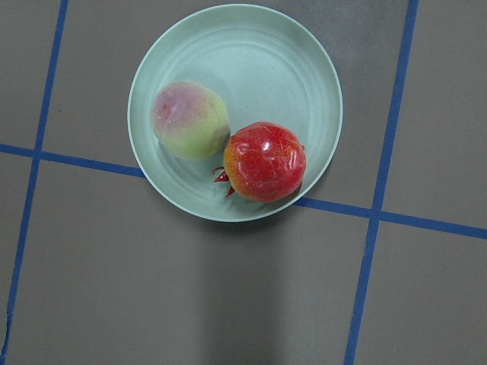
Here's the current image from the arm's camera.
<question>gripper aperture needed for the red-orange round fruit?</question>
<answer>7.7 centimeters.</answer>
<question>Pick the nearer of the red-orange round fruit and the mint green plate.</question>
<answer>The red-orange round fruit.</answer>
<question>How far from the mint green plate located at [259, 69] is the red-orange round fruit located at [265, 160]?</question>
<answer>12.9 centimeters.</answer>
